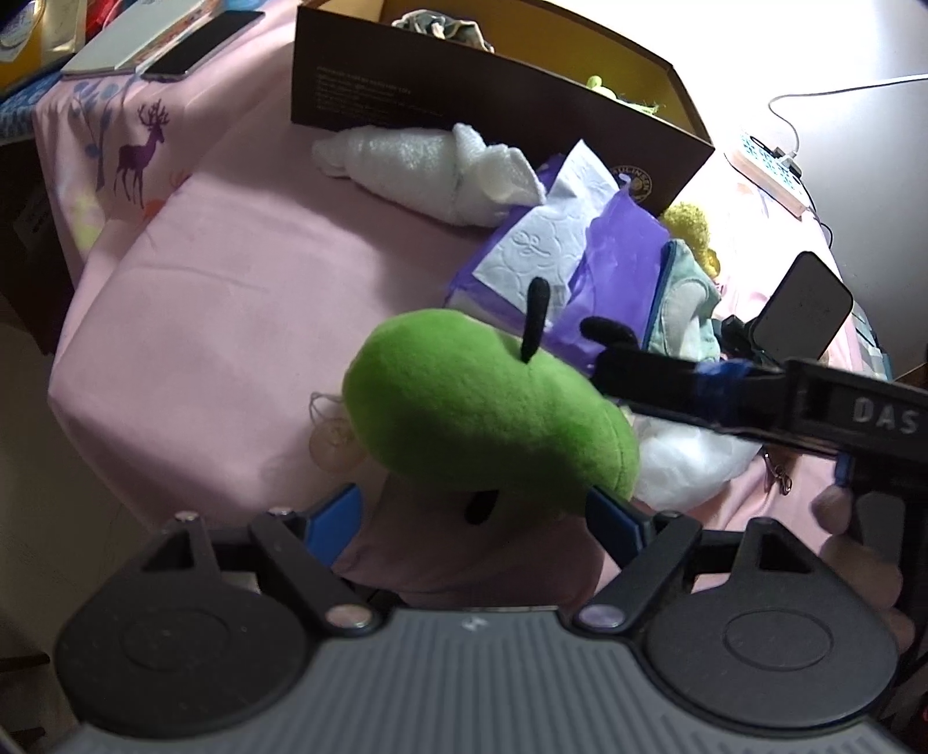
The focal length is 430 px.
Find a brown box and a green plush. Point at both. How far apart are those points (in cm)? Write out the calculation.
Brown box: at (359, 72), depth ~ 23.3 cm
Green plush: at (446, 399), depth ~ 15.3 cm
Difference across the image ~ 23.3 cm
Depth difference = 23.3 - 15.3 = 8.0 cm
Distance = sqrt(difference across the image**2 + depth difference**2) = sqrt(23.3**2 + 8.0**2) = 24.6 cm
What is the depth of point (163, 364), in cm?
19.1
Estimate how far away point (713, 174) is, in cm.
45.7
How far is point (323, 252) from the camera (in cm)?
24.6
